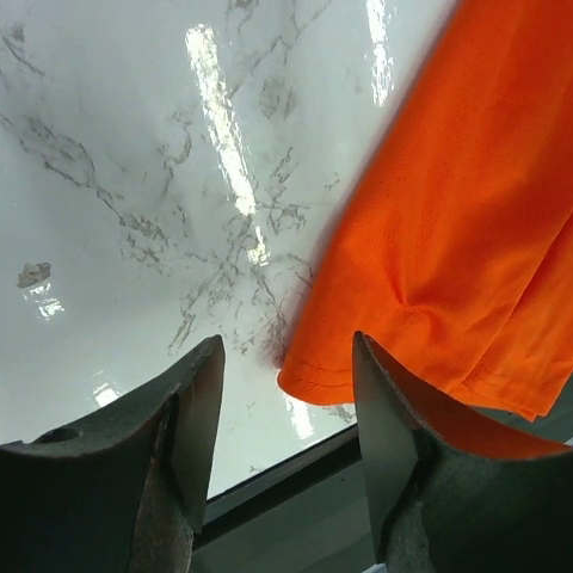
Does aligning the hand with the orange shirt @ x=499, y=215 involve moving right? yes
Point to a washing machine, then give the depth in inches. The camera can't see the washing machine from here.
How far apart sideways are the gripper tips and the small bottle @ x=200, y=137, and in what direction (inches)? No small bottle in view, so I can't say.
